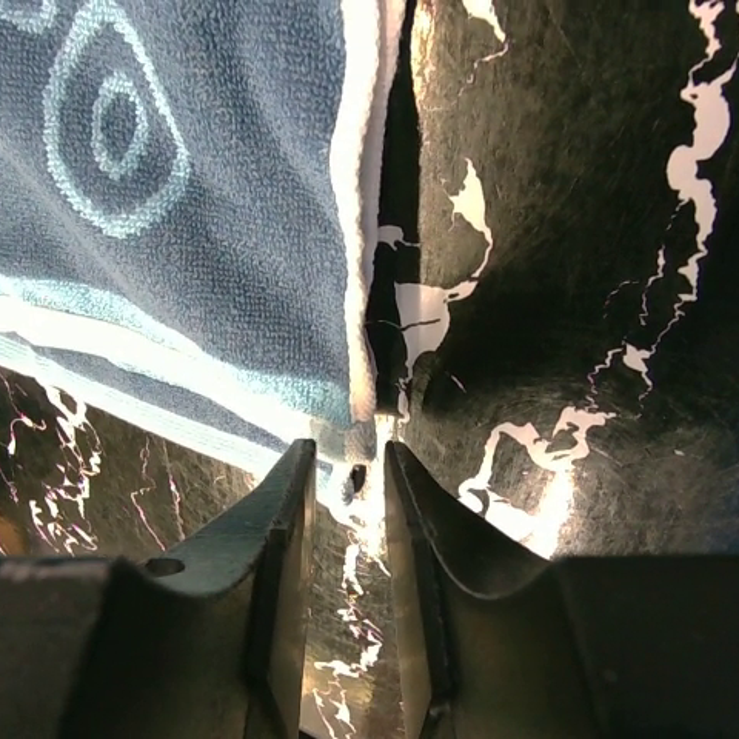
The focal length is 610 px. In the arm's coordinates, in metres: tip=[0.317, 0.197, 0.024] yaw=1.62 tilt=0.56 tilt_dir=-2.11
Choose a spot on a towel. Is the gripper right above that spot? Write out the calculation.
Towel: at (119, 193)
Spot straight below the gripper: (362, 436)
Error right in the image ≈ -0.058 m
Error up in the image ≈ 0.058 m
Image right, in the arm's axes = (cos(yaw), sin(yaw)) = (cos(1.62), sin(1.62)) = (-0.049, 0.999)
Image up, in the arm's axes = (-sin(yaw), cos(yaw)) = (-0.999, -0.049)
Move = error right × image right + error up × image up = -0.058 × (-0.049, 0.999) + 0.058 × (-0.999, -0.049) = (-0.055, -0.061) m
New position = tip + move = (0.317, 0.197) + (-0.055, -0.061) = (0.262, 0.136) m
Distance to move = √((-0.055)² + (-0.061)²) = 0.082 m
Lined up (within 0.02 m)? 0.082 ≥ 0.02, so no
